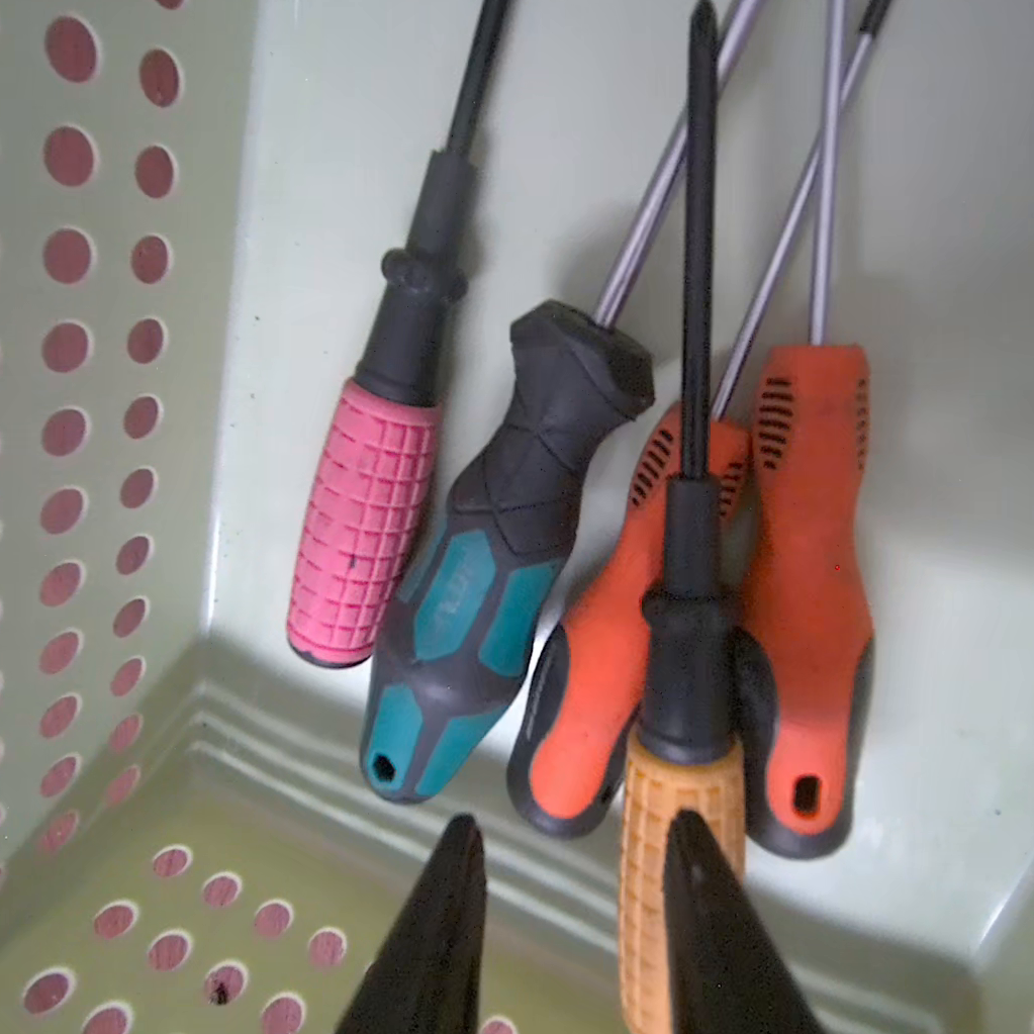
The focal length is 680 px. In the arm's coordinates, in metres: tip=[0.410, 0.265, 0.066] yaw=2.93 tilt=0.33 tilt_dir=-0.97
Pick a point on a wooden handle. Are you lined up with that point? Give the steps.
Wooden handle: pixel (644, 911)
Going straight down, the gripper lands at: (616, 779)
Error right in the image: about 0.007 m
Error up in the image: about -0.018 m
Image right, in the arm's axes = (cos(yaw), sin(yaw)) = (cos(2.93), sin(2.93)) = (-0.978, 0.210)
Image up, in the arm's axes = (-sin(yaw), cos(yaw)) = (-0.210, -0.978)
Move = error right * image right + error up * image up = 0.007 * (-0.978, 0.210) + (-0.018) * (-0.210, -0.978) = (-0.003, 0.019) m
Goal = tip + move = (0.410, 0.265) + (-0.003, 0.019) = (0.407, 0.284) m
Length of the move = sqrt((-0.003)^2 + 0.019^2) = 0.019 m
Lined up (within 0.02 m)? 0.019 < 0.02, so yes
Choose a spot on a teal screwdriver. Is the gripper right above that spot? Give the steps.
Teal screwdriver: pixel (455, 633)
Going straight down, the gripper lands at: (616, 779)
Error right in the image: about -0.032 m
Error up in the image: about 0.016 m
Image right, in the arm's axes = (cos(yaw), sin(yaw)) = (cos(2.93), sin(2.93)) = (-0.978, 0.210)
Image up, in the arm's axes = (-sin(yaw), cos(yaw)) = (-0.210, -0.978)
Move = error right * image right + error up * image up = -0.032 * (-0.978, 0.210) + 0.016 * (-0.210, -0.978) = (0.028, -0.022) m
Goal = tip + move = (0.410, 0.265) + (0.028, -0.022) = (0.438, 0.243) m
Length of the move = sqrt(0.028^2 + (-0.022)^2) = 0.036 m
Lined up (within 0.02 m)? 0.036 >= 0.02, so no
